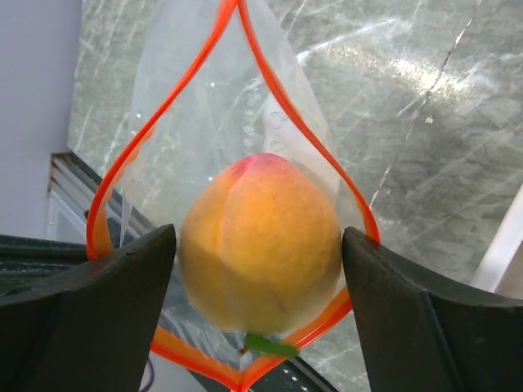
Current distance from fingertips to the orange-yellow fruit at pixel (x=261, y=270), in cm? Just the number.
2.8

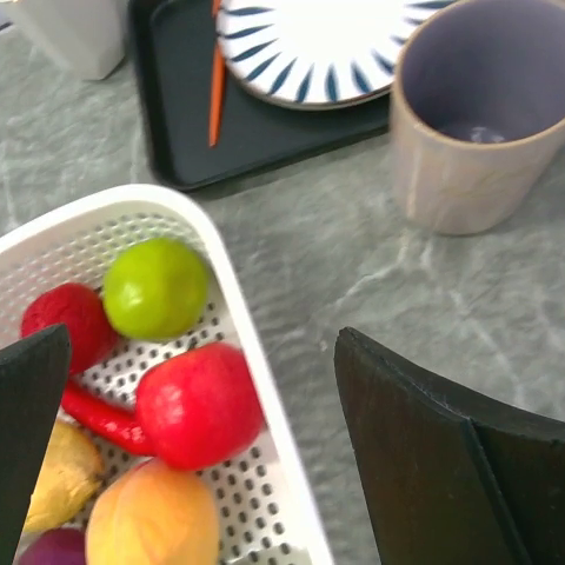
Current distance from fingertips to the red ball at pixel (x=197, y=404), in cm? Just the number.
11.9

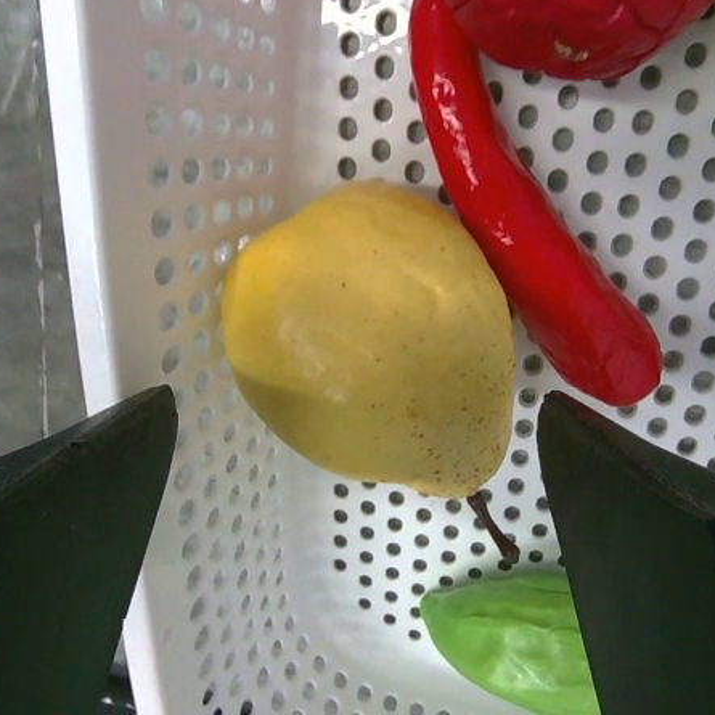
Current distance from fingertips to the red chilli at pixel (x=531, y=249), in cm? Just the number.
6.3

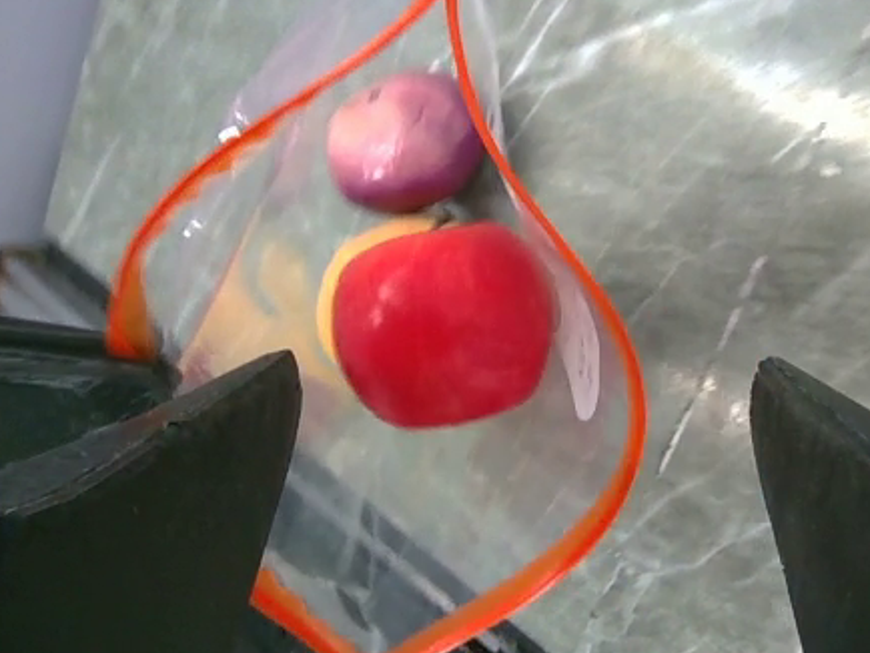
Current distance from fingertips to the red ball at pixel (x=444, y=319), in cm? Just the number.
10.4

